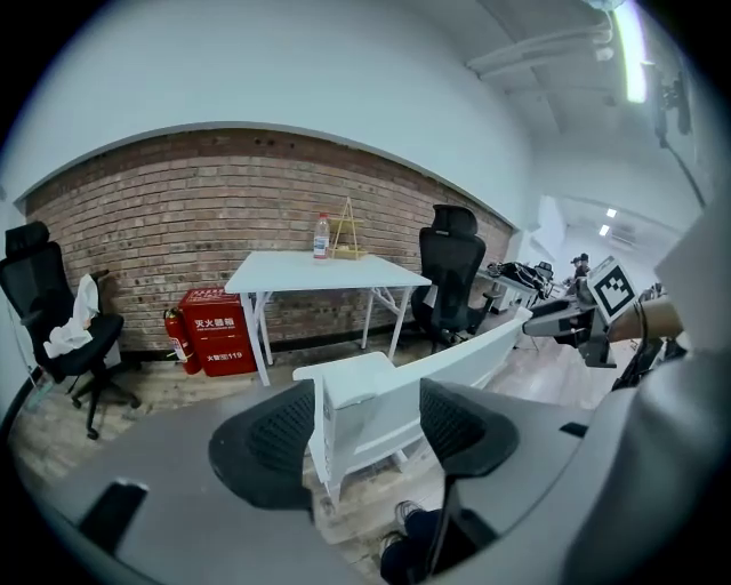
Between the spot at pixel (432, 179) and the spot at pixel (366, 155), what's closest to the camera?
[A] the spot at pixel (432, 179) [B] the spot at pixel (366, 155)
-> B
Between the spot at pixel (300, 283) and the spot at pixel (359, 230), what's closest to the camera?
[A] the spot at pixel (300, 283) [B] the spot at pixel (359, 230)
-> A
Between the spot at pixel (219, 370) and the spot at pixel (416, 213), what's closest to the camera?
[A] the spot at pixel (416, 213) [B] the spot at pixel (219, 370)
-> B
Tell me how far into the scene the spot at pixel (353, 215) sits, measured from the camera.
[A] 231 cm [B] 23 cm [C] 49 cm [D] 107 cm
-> D
